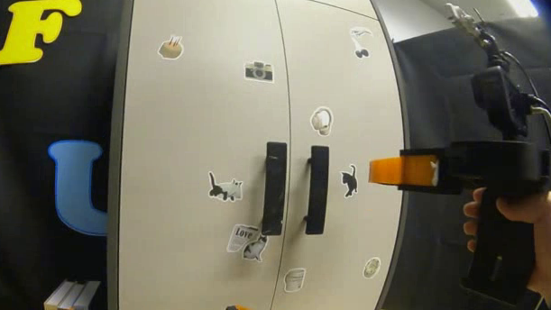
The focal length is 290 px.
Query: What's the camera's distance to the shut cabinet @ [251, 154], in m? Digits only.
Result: 0.438
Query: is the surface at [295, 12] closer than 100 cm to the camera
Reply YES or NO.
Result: YES
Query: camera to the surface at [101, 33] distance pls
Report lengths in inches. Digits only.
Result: 28.8
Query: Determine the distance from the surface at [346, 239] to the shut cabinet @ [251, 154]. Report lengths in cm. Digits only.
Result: 24.6
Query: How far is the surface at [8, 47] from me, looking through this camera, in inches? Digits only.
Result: 22.5
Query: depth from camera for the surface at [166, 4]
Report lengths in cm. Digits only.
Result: 41.3
